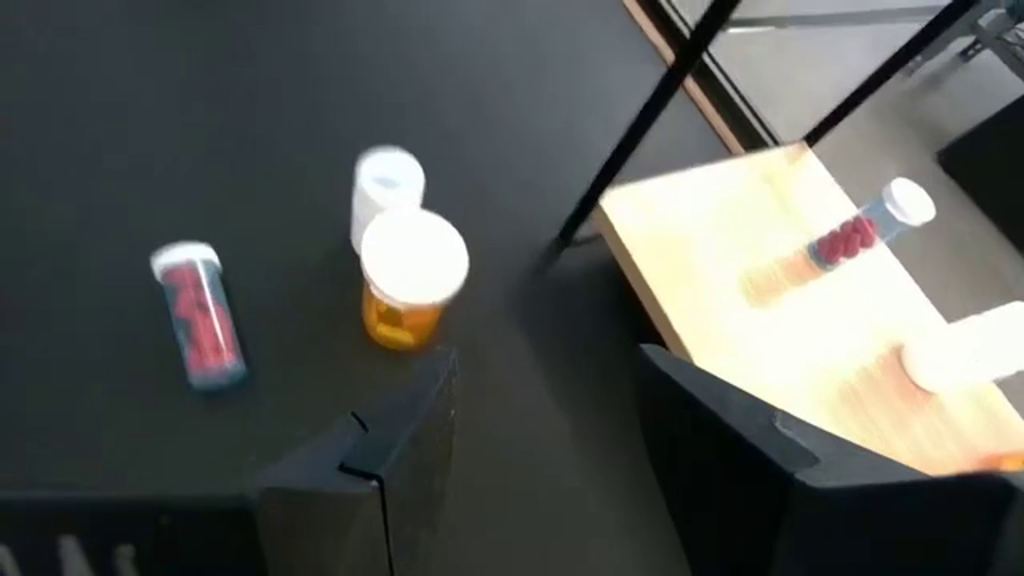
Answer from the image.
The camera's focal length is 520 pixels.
> If a robot correctly reported which side of the white bottle at <965, 354> the white cap at <413, 255> is on, what did it report, left or right?
left
> In the camera's image, would moving the white bottle at <965, 354> straight to the right head it toward the white cap at <413, 255>?
no
